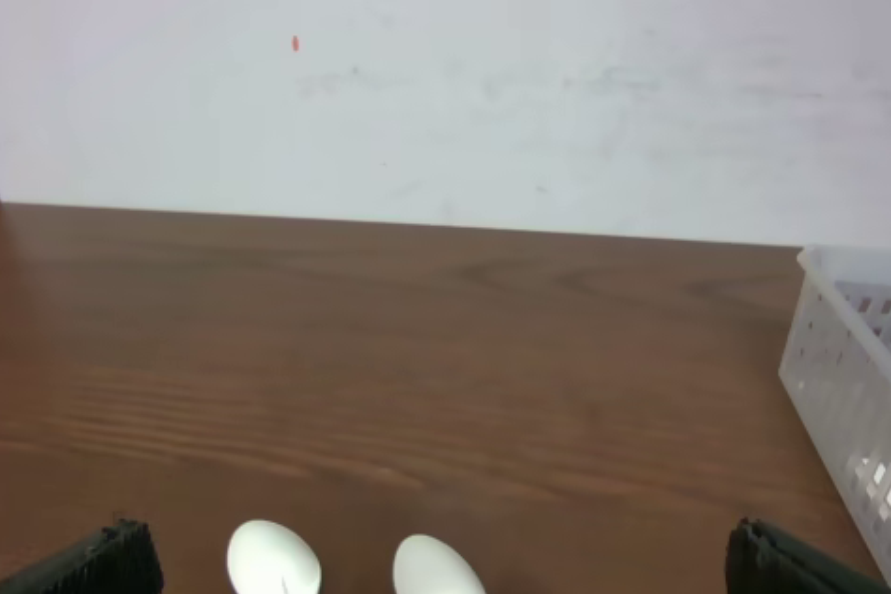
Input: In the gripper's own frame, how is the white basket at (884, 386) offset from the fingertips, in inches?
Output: right 8 in, down 3 in and forward 7 in
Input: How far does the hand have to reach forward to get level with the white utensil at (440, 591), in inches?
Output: 5 in
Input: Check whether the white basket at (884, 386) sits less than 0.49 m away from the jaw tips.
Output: yep
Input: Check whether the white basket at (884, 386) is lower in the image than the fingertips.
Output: nope
